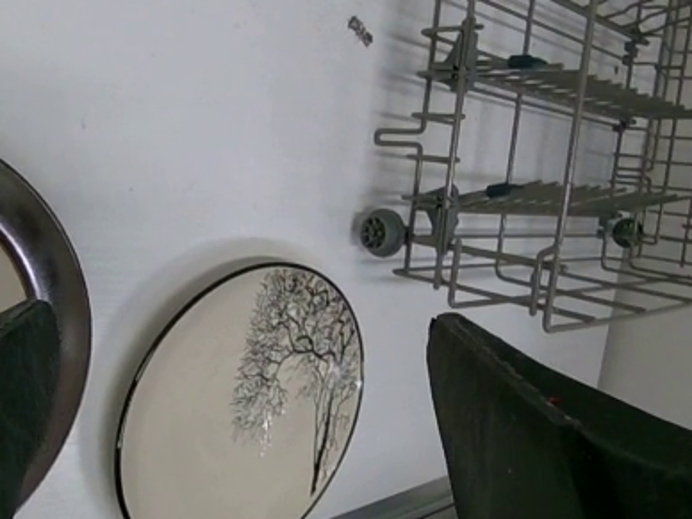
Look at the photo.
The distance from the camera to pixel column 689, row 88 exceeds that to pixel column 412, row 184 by 28.9 cm.
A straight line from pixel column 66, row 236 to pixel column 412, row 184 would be 31.7 cm long.
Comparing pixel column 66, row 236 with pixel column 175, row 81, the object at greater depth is pixel column 175, row 81.
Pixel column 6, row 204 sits 30.9 cm from the camera.
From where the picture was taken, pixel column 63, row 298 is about 33.8 cm away.
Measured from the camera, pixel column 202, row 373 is 44.7 cm away.
